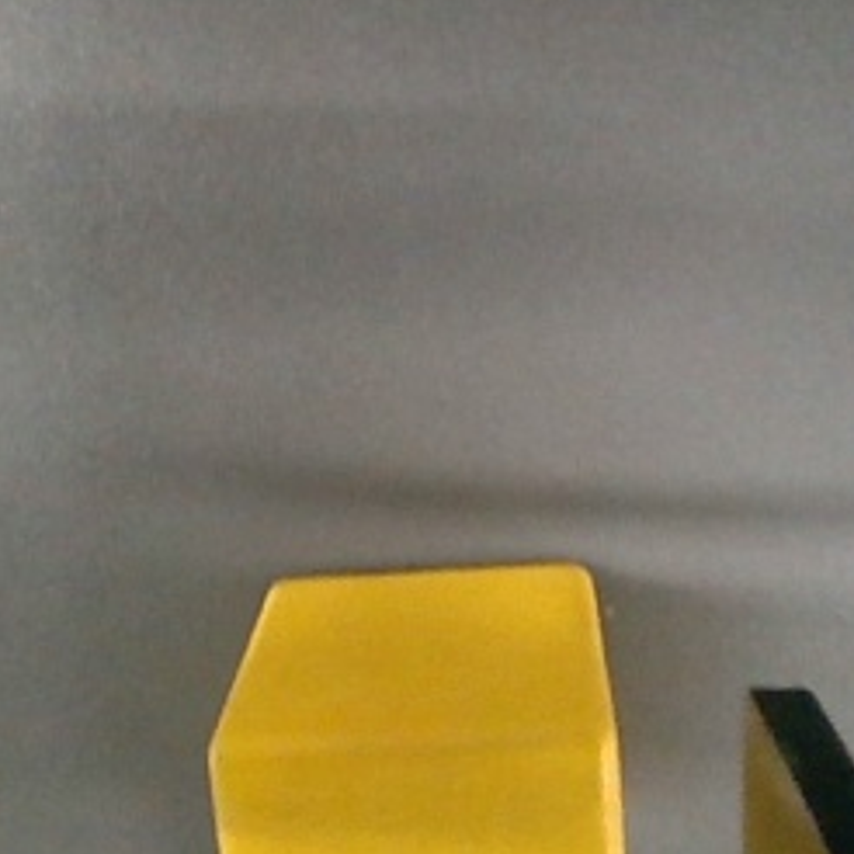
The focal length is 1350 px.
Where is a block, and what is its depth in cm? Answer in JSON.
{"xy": [414, 751], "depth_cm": 16.2}
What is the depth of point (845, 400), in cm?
20.0
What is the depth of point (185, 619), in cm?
21.1
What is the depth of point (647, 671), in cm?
21.0
